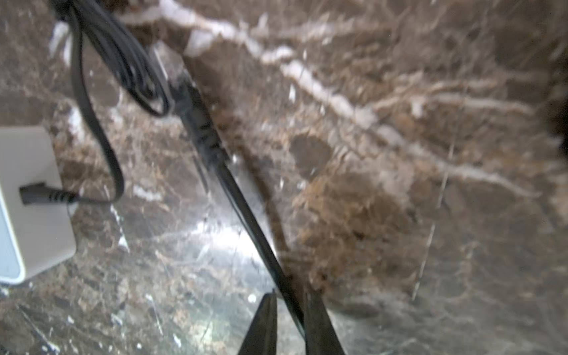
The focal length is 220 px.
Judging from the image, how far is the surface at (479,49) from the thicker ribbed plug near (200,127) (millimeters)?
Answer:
around 96 millimeters
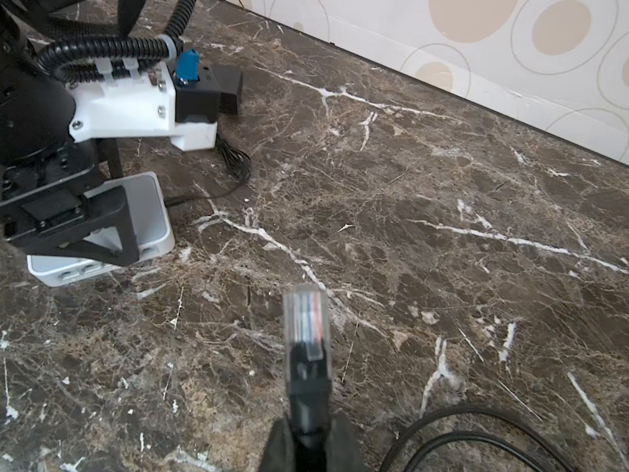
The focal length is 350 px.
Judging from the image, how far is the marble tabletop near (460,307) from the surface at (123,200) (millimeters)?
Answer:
around 284 millimeters
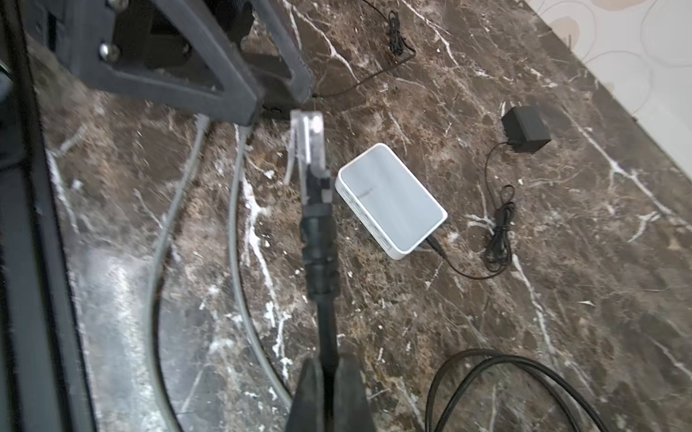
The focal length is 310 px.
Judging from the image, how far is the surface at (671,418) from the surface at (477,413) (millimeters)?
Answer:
around 195 millimeters
